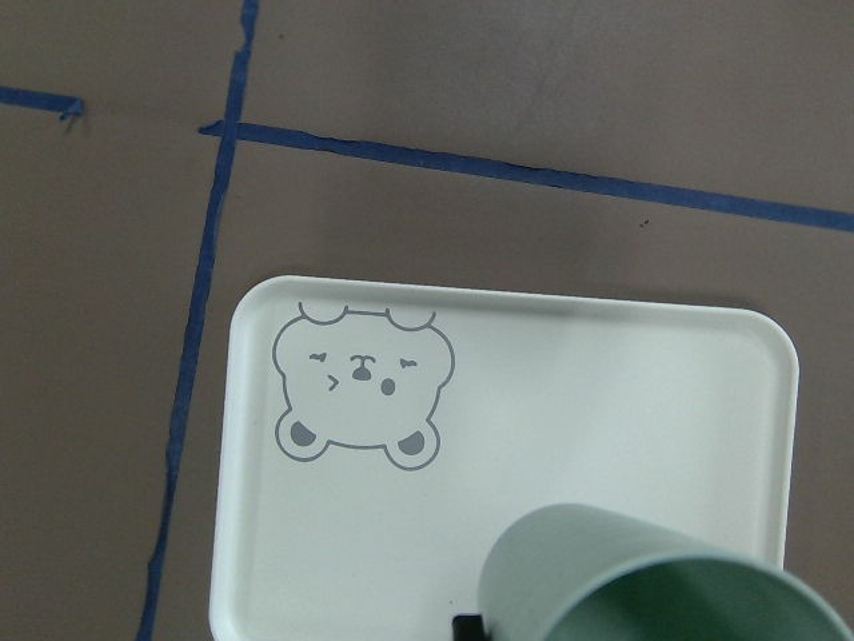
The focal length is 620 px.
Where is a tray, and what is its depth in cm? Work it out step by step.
Pixel: (404, 419)
Endpoints: (222, 455), (786, 497)
Size in the image = sqrt((786 - 222)**2 + (497 - 455)**2) = 566 px
Real size ~ 31.5 cm
Depth = focal length * real size / size in the image = 620 * 31.5 / 566 = 34.5 cm
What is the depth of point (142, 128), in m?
0.359
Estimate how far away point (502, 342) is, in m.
0.348
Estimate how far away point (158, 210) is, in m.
0.358
